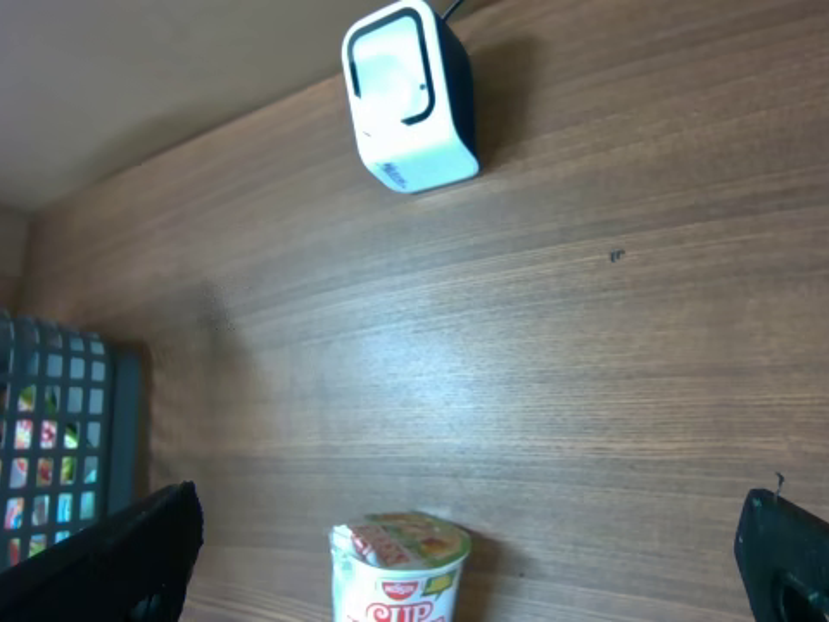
Compute the up-down displacement of the cup noodle located at 398,552 from the gripper's pointing axis in the gripper's own frame. Reply in plain English. The gripper's vertical error to the cup noodle located at 398,552, expressed in its own frame, is 0.226 m down.
How far do I need to slide sideways to line up with the cup noodle located at 398,552? Reply in plain English. The sideways correction needed to align the end effector with the cup noodle located at 398,552 is 0.047 m left.
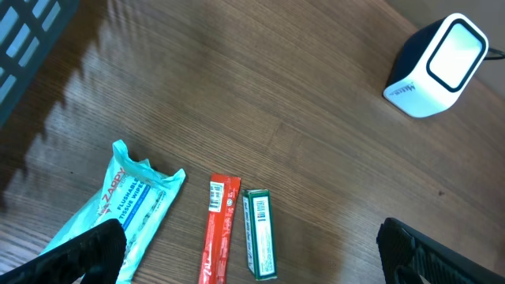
Compute the up-down displacement of the green box located at 262,259 from the gripper's pointing axis in the gripper's own frame. Reply in plain English. The gripper's vertical error to the green box located at 262,259, expressed in its own frame, is 0.160 m down.
How far do I need to slide sideways to line up with the green box located at 262,259? Reply in plain English. The sideways correction needed to align the end effector with the green box located at 262,259 is 0.010 m right.
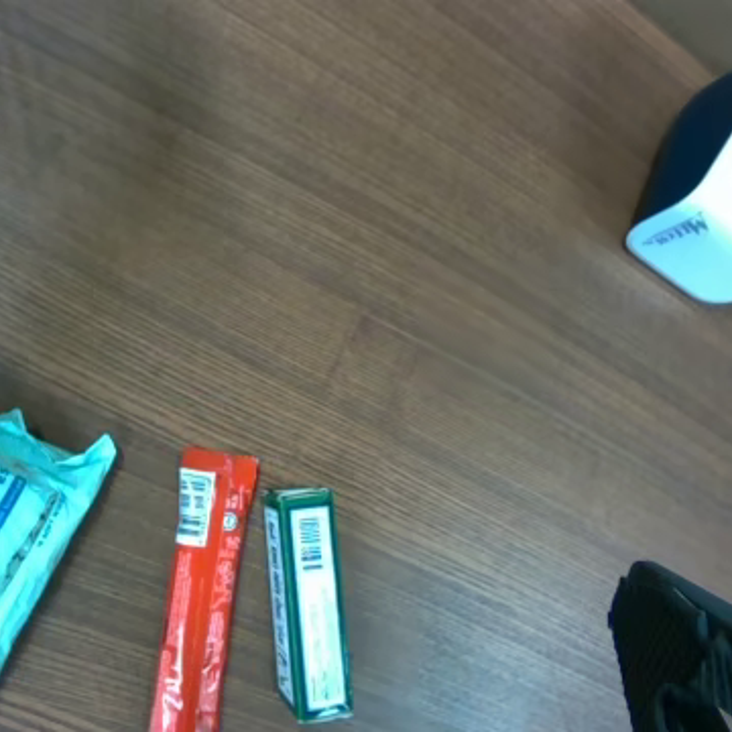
Compute the up-down displacement of the green box located at 314,661 from the gripper's pointing axis in the gripper's own frame. Reply in plain English. The gripper's vertical error to the green box located at 314,661, expressed in its own frame, is 0.158 m down.
How far do I need to slide sideways to line up with the green box located at 314,661? Reply in plain English. The sideways correction needed to align the end effector with the green box located at 314,661 is 0.010 m right.
